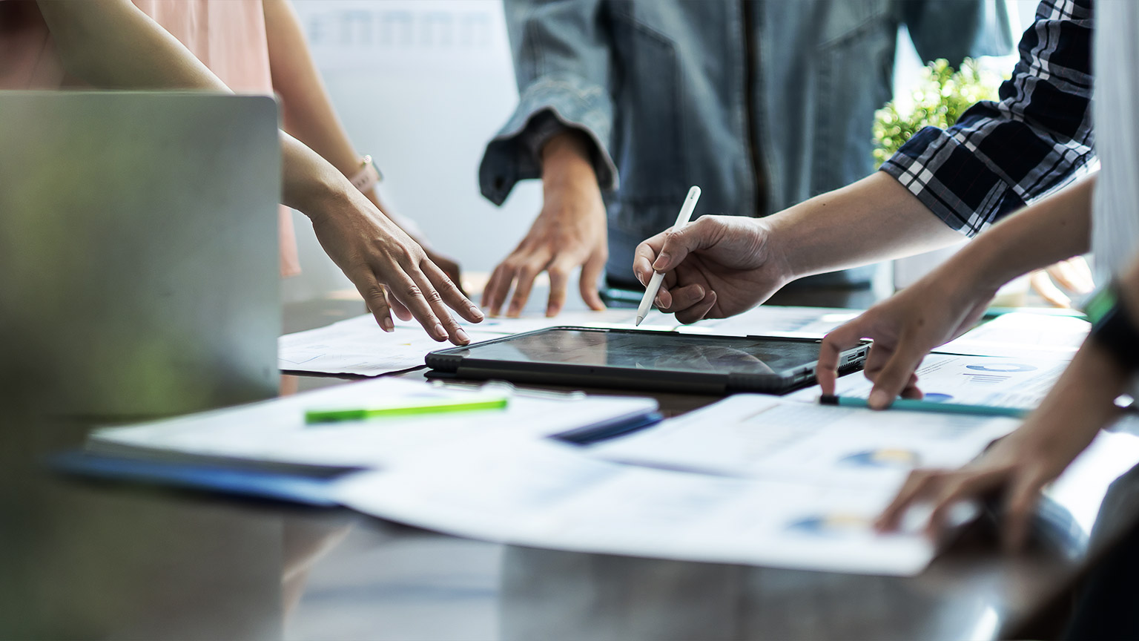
From the image, estimate how long the tablet black case really is. Use m. Leave out the unit.
0.295
What's the end-to-end length of the tablet in m? Leave out the unit.
0.306
Depth-wise, the paper with pie chart at x=805, y=439 or the printed document at x=639, y=507: which comes first?
printed document
